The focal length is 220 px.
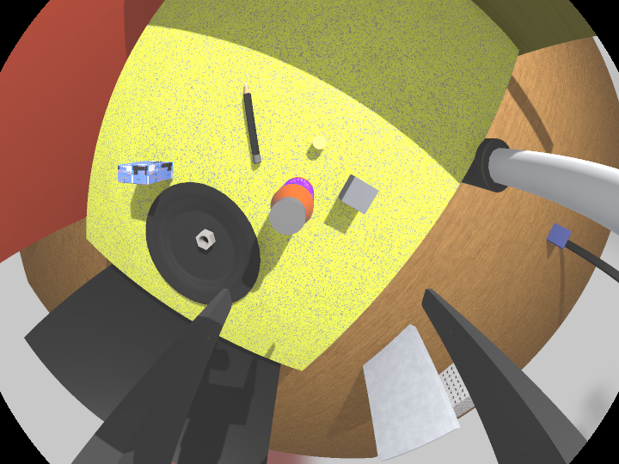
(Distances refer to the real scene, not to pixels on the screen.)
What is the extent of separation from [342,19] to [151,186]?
393mm

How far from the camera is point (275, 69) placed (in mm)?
232

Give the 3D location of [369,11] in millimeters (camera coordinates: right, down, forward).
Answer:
(88, -323, 190)

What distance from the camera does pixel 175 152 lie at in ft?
0.890

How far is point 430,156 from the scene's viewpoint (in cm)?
26.7

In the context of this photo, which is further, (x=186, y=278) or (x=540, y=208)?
(x=540, y=208)

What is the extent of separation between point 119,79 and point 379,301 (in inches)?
56.45

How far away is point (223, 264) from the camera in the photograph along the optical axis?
32.9 cm

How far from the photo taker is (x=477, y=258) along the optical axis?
1101 mm

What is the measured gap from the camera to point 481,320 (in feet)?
4.270

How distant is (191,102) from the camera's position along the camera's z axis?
9.67 inches

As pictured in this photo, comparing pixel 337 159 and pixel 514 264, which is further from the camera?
pixel 514 264

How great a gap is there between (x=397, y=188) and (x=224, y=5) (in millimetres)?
402

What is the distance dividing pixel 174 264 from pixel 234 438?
42.2 centimetres

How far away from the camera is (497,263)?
1.114 meters

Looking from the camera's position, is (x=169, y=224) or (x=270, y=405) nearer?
(x=169, y=224)

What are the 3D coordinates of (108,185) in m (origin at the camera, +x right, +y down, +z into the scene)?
(-0.391, -0.091, 0.287)
